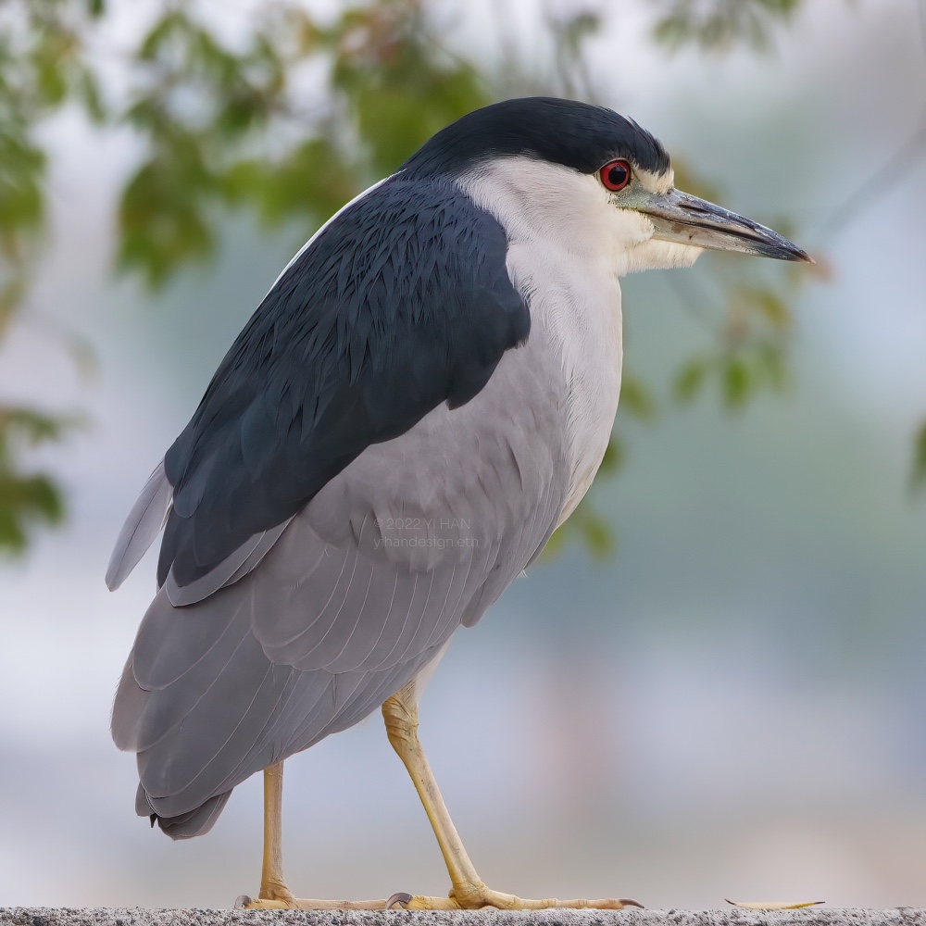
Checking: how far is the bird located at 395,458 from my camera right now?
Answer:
Approximately 0.844 meters.
